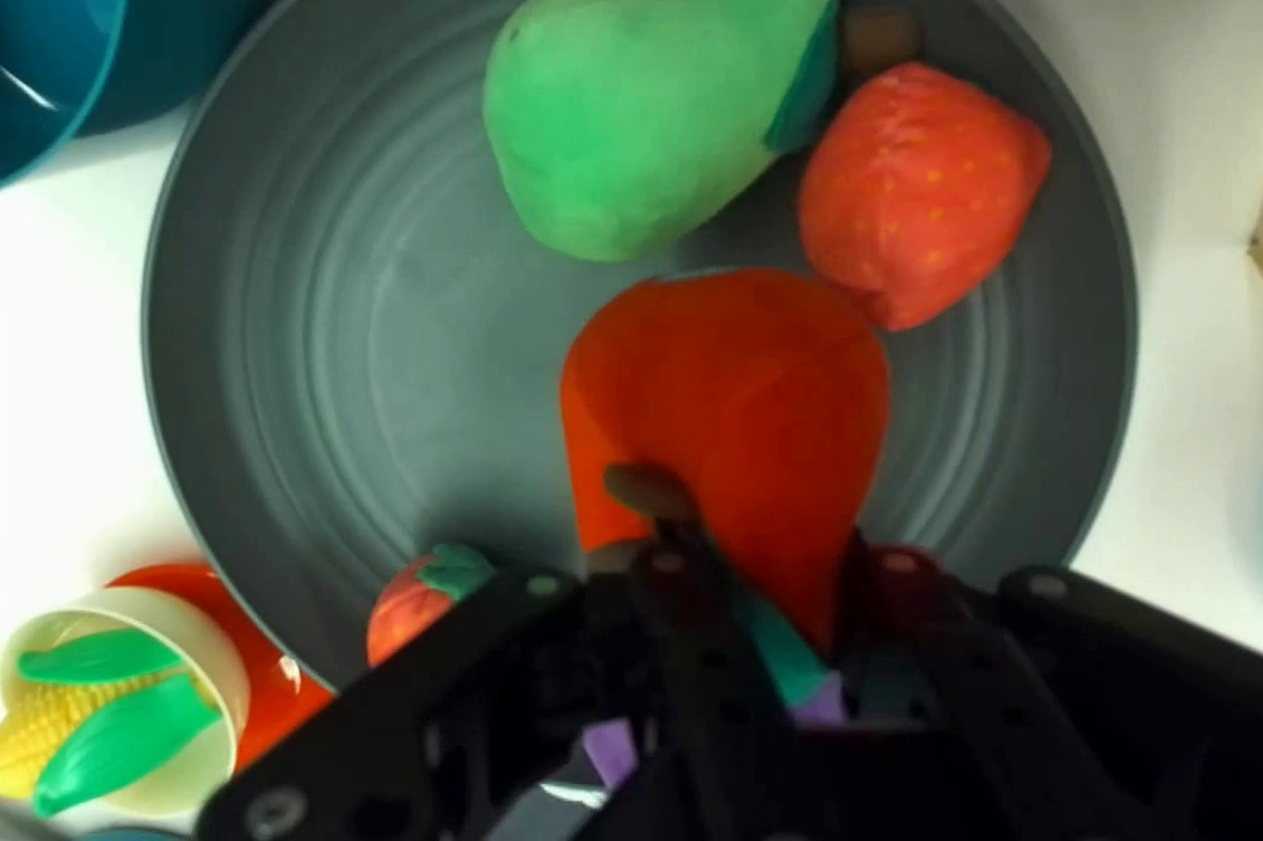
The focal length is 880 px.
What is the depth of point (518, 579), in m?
0.121
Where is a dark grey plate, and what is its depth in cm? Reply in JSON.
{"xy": [364, 317], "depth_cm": 25.4}
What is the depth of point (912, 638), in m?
0.104
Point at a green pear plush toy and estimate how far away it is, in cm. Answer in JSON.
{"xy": [661, 79], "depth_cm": 17.0}
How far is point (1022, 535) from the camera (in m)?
0.237
